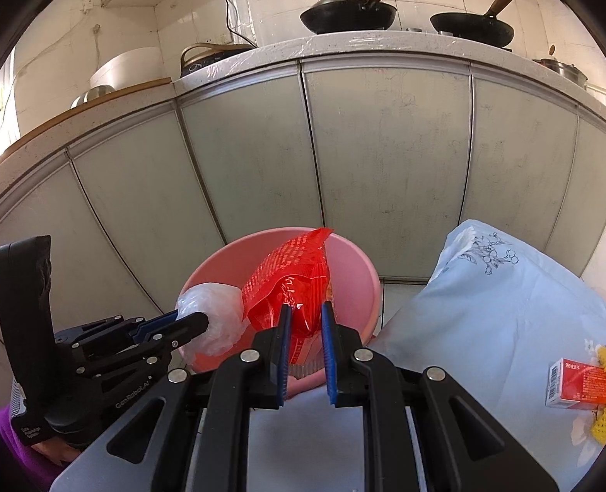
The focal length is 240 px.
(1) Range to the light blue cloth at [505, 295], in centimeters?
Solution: approximately 17.7 cm
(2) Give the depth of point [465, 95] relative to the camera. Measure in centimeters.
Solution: approximately 35.6 cm
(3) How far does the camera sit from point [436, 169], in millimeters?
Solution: approximately 494 mm
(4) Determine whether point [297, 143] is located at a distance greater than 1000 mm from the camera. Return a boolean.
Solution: false
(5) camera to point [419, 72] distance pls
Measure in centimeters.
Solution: approximately 36.3 cm
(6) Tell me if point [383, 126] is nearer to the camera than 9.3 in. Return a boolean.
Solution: false
